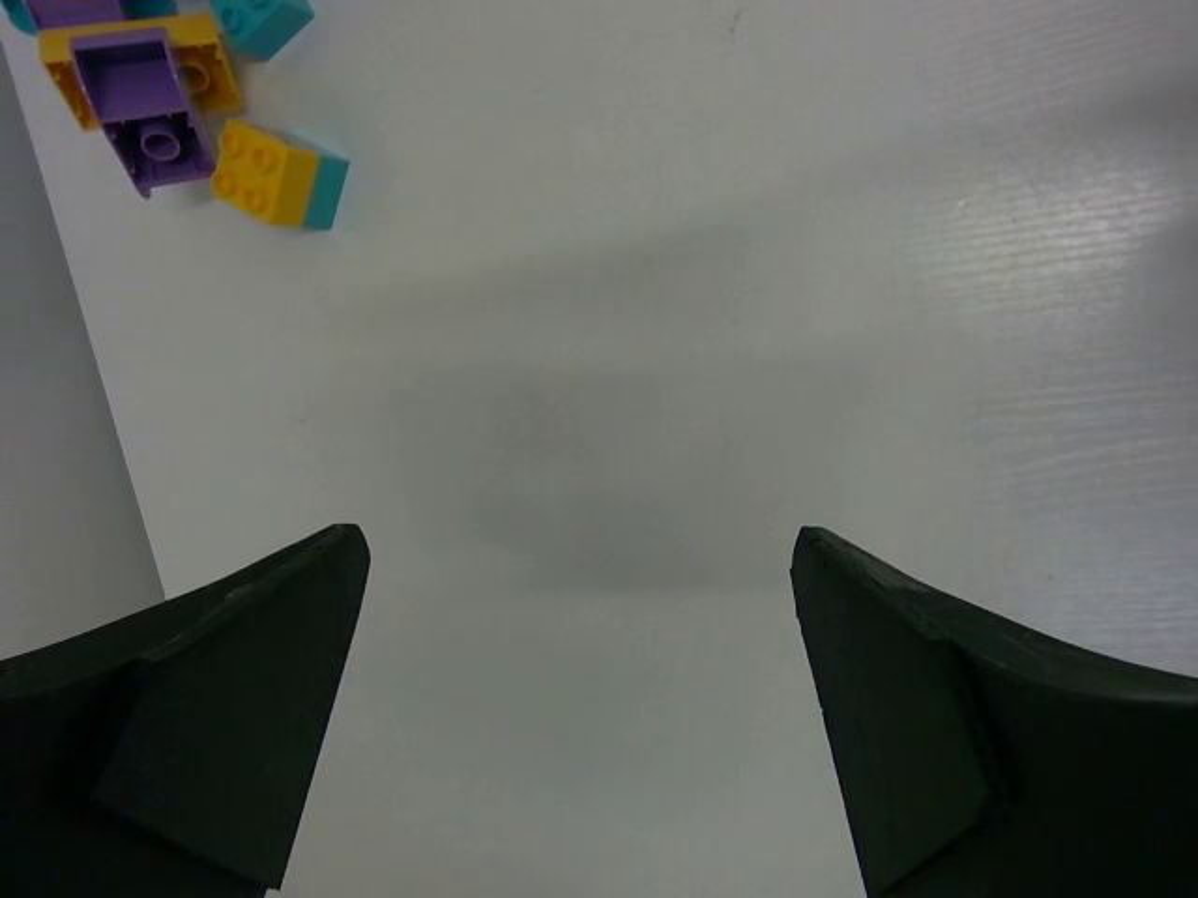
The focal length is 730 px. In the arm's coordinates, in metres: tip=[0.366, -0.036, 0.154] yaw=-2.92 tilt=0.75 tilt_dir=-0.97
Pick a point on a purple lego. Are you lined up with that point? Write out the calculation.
Purple lego: at (126, 70)
Where the gripper would land if lowered straight down: (715, 427)
Offset right in the picture ≈ -0.207 m
Offset up in the picture ≈ 0.134 m
Picture right, in the arm's axes = (cos(yaw), sin(yaw)) = (cos(-2.92), sin(-2.92)) = (-0.976, -0.220)
Picture up, in the arm's axes = (-sin(yaw), cos(yaw)) = (0.220, -0.976)
Move = offset right × picture right + offset up × picture up = -0.207 × (-0.976, -0.220) + 0.134 × (0.220, -0.976) = (0.232, -0.085) m
New position = tip + move = (0.366, -0.036) + (0.232, -0.085) = (0.598, -0.121) m
Distance to move = √(0.232² + (-0.085)²) = 0.247 m
Lined up (within 0.02 m)? 0.247 ≥ 0.02, so no
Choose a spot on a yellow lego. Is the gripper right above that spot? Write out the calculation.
Yellow lego: at (264, 176)
Where the gripper would land if lowered straight down: (715, 427)
Offset right in the picture ≈ -0.173 m
Offset up in the picture ≈ 0.098 m
Picture right, in the arm's axes = (cos(yaw), sin(yaw)) = (cos(-2.92), sin(-2.92)) = (-0.976, -0.220)
Picture up, in the arm's axes = (-sin(yaw), cos(yaw)) = (0.220, -0.976)
Move = offset right × picture right + offset up × picture up = -0.173 × (-0.976, -0.220) + 0.098 × (0.220, -0.976) = (0.190, -0.058) m
New position = tip + move = (0.366, -0.036) + (0.190, -0.058) = (0.556, -0.094) m
Distance to move = √(0.190² + (-0.058)²) = 0.199 m
Lined up (within 0.02 m)? 0.199 ≥ 0.02, so no
